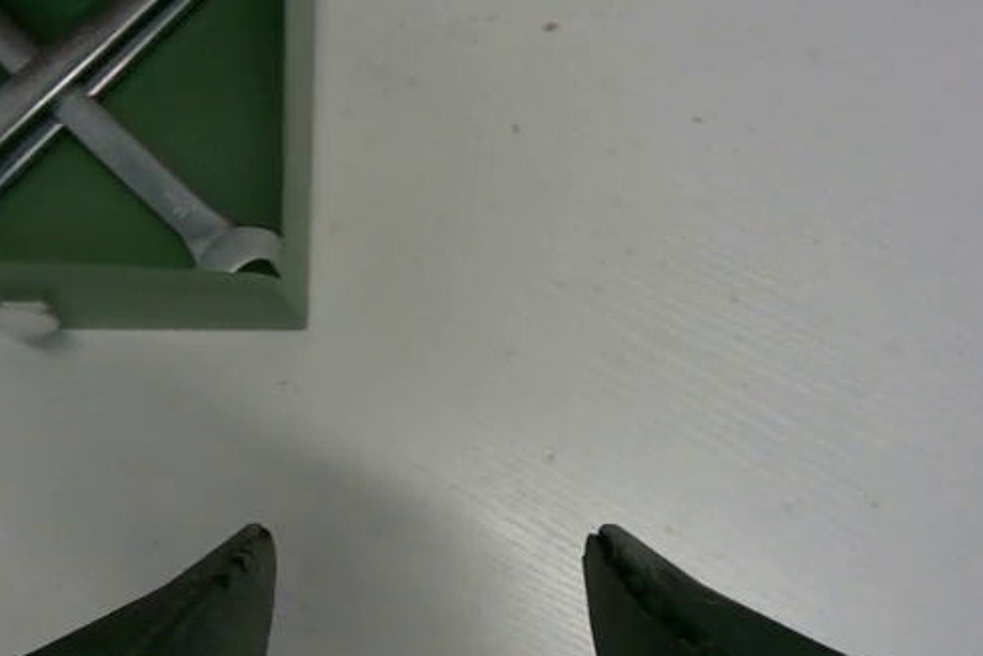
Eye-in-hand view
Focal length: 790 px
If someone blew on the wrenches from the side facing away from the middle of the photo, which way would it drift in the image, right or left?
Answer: right
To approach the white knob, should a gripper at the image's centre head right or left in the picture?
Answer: left
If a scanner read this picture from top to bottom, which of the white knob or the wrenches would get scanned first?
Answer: the wrenches
